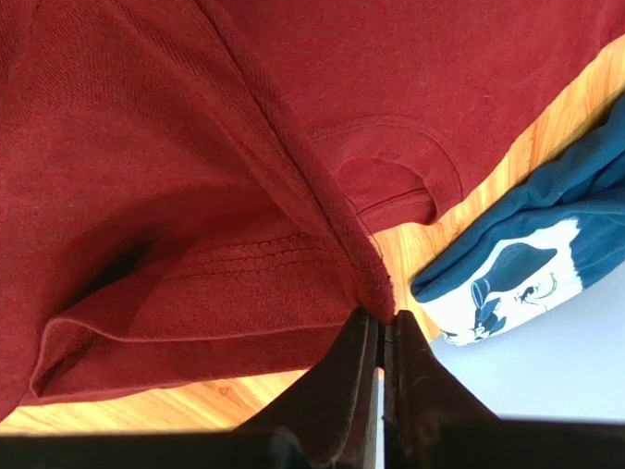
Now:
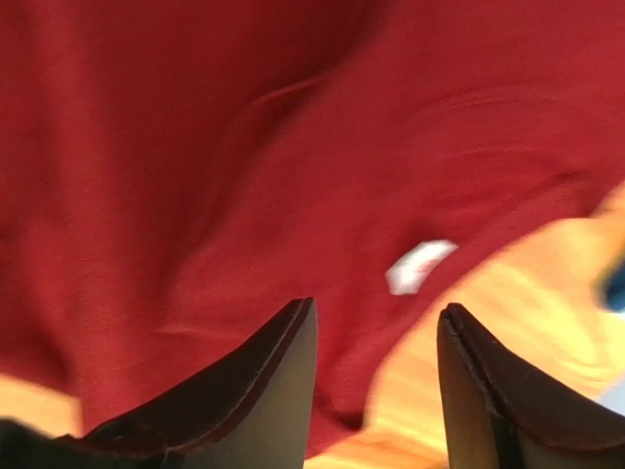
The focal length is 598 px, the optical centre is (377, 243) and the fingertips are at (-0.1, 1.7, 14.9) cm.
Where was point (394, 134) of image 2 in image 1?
[330, 132]
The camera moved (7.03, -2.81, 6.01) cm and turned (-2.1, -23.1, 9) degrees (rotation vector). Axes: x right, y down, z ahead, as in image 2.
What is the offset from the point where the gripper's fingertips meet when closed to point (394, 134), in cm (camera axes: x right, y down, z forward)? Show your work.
In image 1: (330, 132)
Lens distortion: small
With the camera's turn undone = (330, 132) rotated by (2.1, 23.1, -9) degrees = (558, 93)
Disparity in x = 558 - 394 = 164 px
Pixels from centre = 558 - 377 = 181 px
Depth = (focal length * move right - pixels from centre * move ahead) / disparity = (598 * 7.03 - 181 * 6.01) / 164 = (4203.94 - 1087.81) / 164 = 3116.13 / 164 = 19.0 cm
Right of the camera = (x - centre x) * depth / focal length = (394 - 377) * 19.0 / 598 = 0.5 cm
Down from the camera = (y - centre y) * depth / focal length = (134 - 243) * 19.0 / 598 = -3.5 cm
From the fingertips = (right, down, depth) - fingertips = (0.5, -3.5, 19.0) - (-0.1, 1.7, 14.9) = (0.6, -5.2, 4.1) cm
Between the fingers? no
